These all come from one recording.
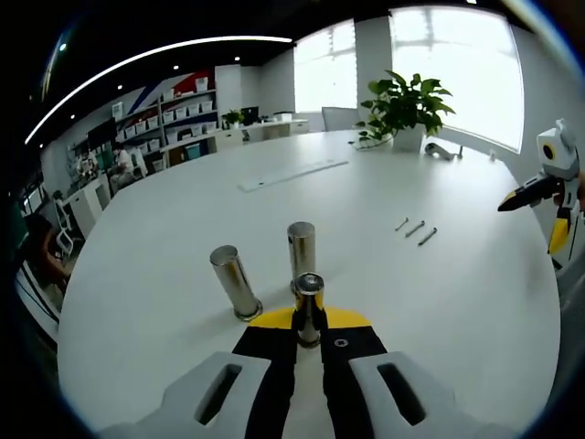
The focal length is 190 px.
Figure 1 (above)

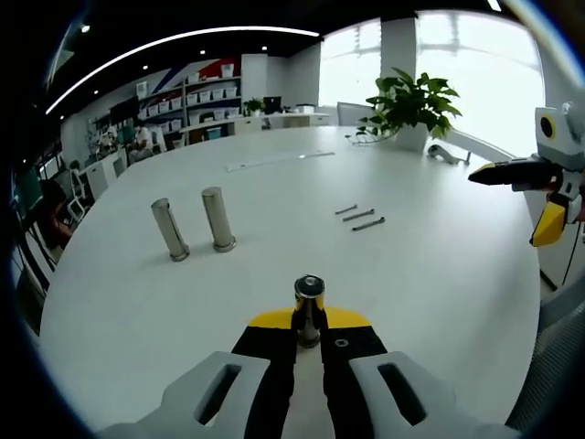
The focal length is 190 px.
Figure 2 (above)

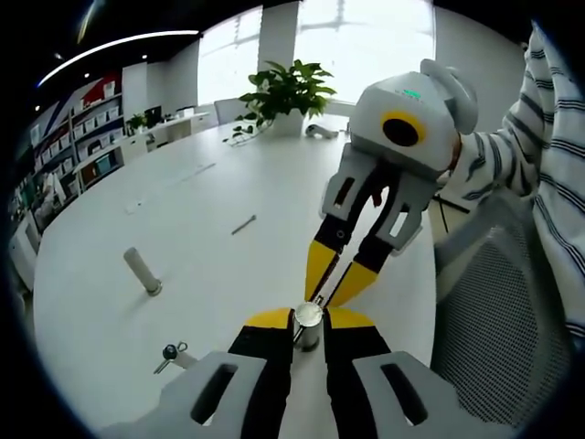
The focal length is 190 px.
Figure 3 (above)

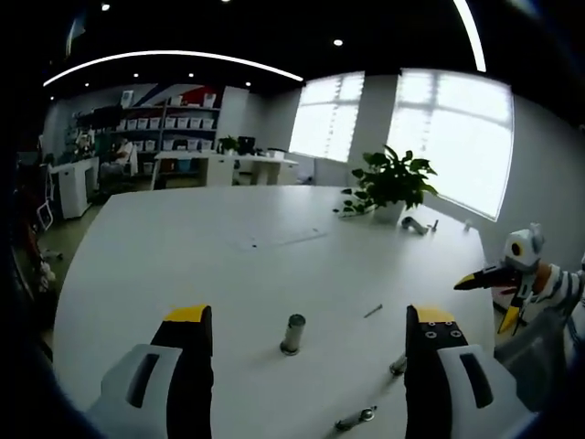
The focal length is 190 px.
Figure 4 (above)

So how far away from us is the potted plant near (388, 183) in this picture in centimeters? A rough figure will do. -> 80cm
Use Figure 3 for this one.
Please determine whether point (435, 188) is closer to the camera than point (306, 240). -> yes
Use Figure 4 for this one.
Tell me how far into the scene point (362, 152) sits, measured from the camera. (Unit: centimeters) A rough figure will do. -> 272cm
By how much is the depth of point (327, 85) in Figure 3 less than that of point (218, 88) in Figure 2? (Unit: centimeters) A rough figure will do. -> 170cm
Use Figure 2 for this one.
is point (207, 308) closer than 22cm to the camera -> yes
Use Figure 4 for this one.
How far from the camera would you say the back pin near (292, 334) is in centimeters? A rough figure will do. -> 19cm
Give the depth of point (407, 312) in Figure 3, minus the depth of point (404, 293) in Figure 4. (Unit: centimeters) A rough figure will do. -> -18cm
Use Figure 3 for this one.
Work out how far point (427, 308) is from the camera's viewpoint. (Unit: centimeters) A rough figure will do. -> 18cm
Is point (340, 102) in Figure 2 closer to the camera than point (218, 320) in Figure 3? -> no
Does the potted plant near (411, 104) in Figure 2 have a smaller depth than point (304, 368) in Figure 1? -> no
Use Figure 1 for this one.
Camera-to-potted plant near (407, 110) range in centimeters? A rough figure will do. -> 60cm
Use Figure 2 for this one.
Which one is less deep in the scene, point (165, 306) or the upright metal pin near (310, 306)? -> the upright metal pin near (310, 306)
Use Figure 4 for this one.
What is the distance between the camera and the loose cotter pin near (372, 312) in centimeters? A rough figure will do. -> 30cm
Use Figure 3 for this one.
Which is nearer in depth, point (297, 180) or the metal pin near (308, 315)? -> the metal pin near (308, 315)
